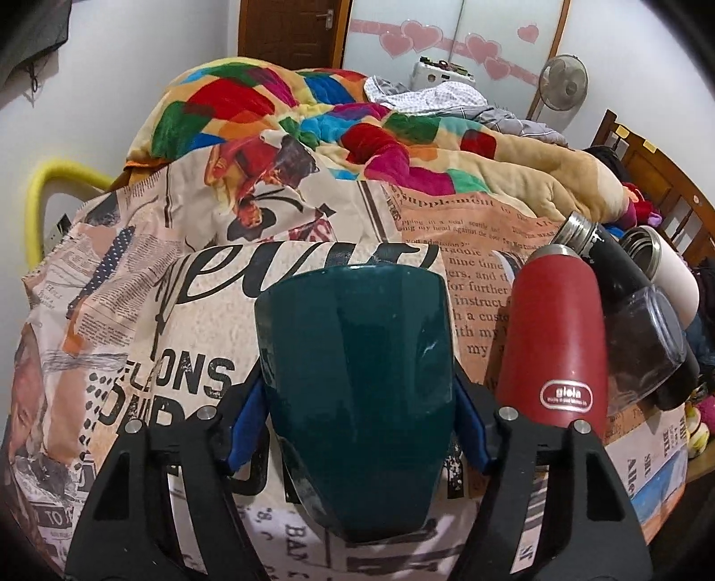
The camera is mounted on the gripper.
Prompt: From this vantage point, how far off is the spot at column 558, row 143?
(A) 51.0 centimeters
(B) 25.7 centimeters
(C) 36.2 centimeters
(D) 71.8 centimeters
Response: A

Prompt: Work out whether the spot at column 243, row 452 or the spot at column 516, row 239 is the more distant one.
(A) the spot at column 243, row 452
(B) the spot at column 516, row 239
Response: B

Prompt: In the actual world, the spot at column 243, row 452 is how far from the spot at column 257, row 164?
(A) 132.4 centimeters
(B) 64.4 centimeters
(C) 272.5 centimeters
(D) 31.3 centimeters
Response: D

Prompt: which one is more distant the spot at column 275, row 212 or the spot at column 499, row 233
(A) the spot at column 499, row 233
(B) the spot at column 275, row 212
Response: A

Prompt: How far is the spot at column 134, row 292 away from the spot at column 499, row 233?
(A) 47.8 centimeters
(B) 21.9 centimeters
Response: A

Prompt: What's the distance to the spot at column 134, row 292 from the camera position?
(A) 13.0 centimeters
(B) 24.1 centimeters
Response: B

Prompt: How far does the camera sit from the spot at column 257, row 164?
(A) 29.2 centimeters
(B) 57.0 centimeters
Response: A

